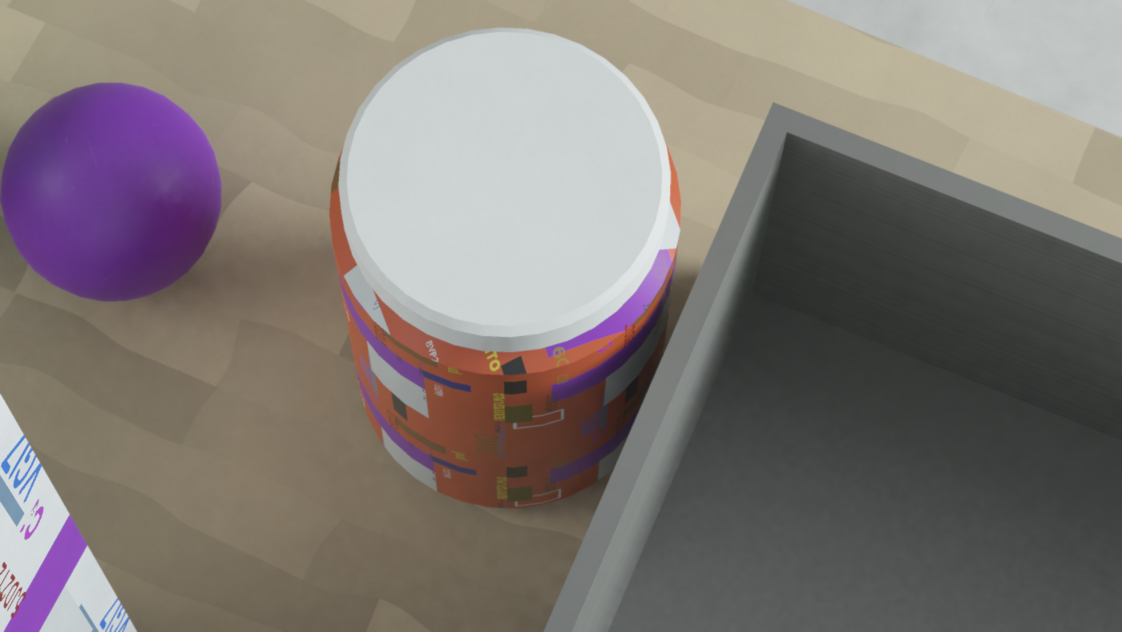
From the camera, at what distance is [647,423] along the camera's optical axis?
2.236 ft

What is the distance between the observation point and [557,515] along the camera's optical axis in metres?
0.798

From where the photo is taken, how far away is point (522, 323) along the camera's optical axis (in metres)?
0.663

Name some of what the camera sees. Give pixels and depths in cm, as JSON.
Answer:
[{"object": "jar", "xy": [505, 263], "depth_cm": 66.8}]

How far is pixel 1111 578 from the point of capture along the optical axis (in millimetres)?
791

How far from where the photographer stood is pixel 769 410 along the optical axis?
2.642ft

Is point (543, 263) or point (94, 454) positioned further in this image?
point (94, 454)

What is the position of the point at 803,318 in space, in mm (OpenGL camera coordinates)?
(67, -1, -814)

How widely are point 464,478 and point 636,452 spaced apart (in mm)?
101

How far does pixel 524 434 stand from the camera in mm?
727

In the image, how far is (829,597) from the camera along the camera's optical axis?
0.788 m

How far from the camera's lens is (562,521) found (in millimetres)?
798

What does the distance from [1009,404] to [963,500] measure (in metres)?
0.031

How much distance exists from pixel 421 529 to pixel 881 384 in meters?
0.133

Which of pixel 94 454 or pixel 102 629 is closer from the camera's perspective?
pixel 102 629

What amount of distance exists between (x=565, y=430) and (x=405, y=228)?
87 mm

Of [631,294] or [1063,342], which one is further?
[1063,342]

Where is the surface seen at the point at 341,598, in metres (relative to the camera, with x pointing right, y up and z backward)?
(-0.059, -0.076, -0.790)
